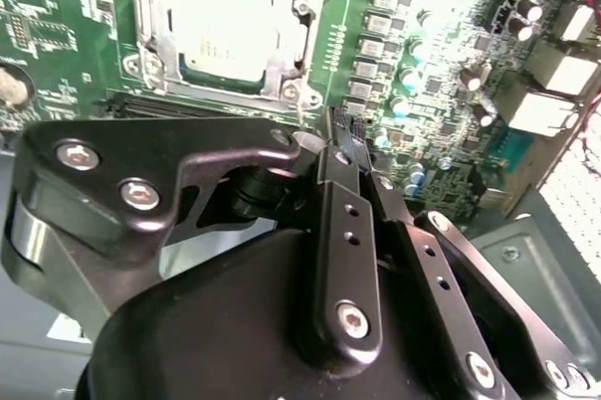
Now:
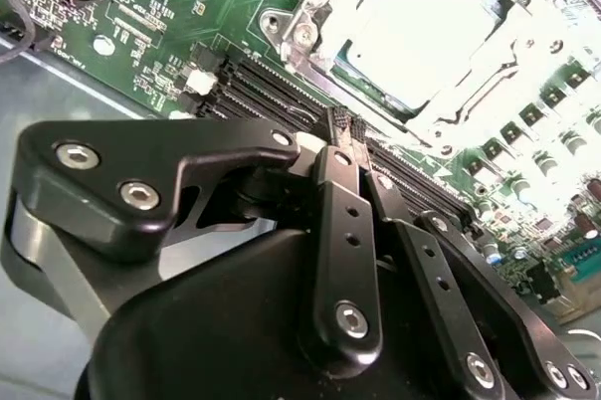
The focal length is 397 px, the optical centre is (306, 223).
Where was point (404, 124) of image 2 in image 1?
[261, 96]
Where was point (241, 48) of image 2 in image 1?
[126, 91]
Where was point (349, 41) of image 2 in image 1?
[181, 54]
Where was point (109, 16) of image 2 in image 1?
[43, 107]
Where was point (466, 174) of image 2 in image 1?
hidden
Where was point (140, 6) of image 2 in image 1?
[55, 92]
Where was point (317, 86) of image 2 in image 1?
[187, 94]
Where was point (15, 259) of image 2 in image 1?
on the gripper
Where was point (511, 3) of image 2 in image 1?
out of view
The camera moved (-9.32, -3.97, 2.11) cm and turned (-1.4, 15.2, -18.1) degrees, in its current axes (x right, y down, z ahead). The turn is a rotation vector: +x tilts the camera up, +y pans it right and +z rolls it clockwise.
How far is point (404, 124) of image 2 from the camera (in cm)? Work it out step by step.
Match in image 1: (261, 96)
Lens distortion: small
Corrected for the turn = (261, 96) rotated by (1.4, -15.2, 18.1) degrees = (197, 53)
Disparity in x = 197 - 404 = -207 px
Pixels from centre = 197 - 306 = -109 px
Depth = (focal length · move right - pixels from centre · move ahead) / disparity = (397 · (-9.32) - (-109) · 2.11) / (-207) = (-3700.04 - (-229.99)) / (-207) = -3470.05 / (-207) = 16.8 cm
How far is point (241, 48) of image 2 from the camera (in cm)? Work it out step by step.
Match in image 1: (126, 91)
Lens distortion: small
Corrected for the turn = (126, 91) rotated by (1.4, -15.2, 18.1) degrees = (42, -19)
Disparity in x = 42 - 241 = -199 px
Pixels from centre = 42 - 306 = -264 px
Depth = (focal length · move right - pixels from centre · move ahead) / disparity = (397 · (-9.32) - (-264) · 2.11) / (-199) = (-3700.04 - (-557.04)) / (-199) = -3143 / (-199) = 15.8 cm
